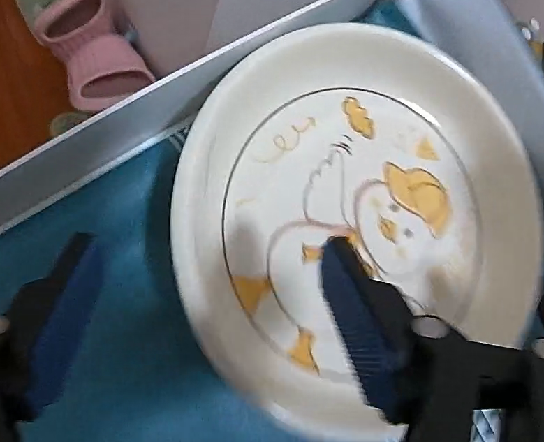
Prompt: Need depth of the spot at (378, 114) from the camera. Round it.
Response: 0.19 m

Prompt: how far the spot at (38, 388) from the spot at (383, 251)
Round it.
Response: 0.15 m

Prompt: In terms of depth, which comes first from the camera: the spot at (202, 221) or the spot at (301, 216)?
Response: The spot at (202, 221)

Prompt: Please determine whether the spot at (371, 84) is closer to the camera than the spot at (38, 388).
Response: No

